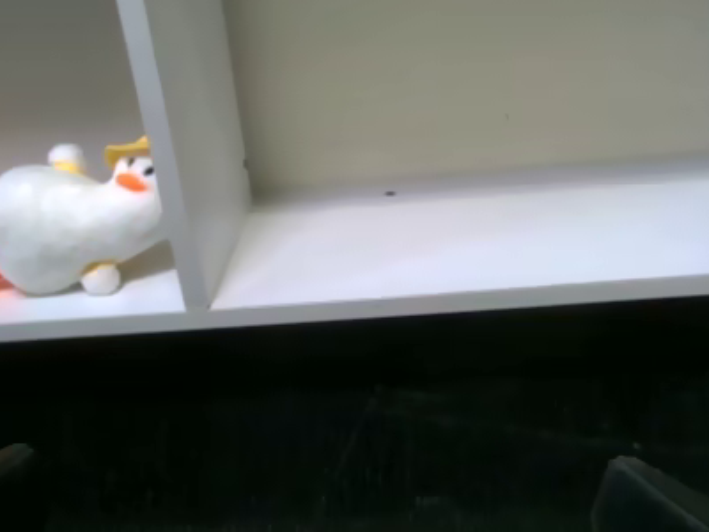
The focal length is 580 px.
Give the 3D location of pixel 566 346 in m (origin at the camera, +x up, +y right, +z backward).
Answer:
(-0.055, 0.143, -0.402)

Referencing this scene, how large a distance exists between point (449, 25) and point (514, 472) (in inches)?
12.28

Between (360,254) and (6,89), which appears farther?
(6,89)

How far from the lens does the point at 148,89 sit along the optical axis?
0.261 meters

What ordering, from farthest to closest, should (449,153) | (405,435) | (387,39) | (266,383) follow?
(449,153) → (387,39) → (266,383) → (405,435)

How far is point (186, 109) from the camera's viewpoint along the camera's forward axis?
304 millimetres

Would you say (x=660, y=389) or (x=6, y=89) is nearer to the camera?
(x=660, y=389)

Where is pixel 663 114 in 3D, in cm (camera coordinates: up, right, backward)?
(11.9, 24.2, -47.1)

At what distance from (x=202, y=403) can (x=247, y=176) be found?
0.179 meters

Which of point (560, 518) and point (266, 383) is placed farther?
point (266, 383)

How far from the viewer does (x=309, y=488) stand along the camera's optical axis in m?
0.312

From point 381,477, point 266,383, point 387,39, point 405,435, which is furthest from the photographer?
point 387,39

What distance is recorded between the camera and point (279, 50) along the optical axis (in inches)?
17.10

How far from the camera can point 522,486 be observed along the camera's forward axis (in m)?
0.303

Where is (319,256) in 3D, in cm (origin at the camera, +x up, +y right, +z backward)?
(0.6, -2.2, -36.5)

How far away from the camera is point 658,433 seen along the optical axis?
0.329m

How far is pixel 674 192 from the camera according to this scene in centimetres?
41.9

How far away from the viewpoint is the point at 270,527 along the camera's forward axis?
29.0 centimetres

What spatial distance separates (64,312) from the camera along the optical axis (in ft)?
1.040

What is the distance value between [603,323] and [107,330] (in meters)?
0.330

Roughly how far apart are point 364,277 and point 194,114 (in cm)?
13.1

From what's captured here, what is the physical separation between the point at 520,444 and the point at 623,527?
25.3cm

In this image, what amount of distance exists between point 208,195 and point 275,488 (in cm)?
16.8
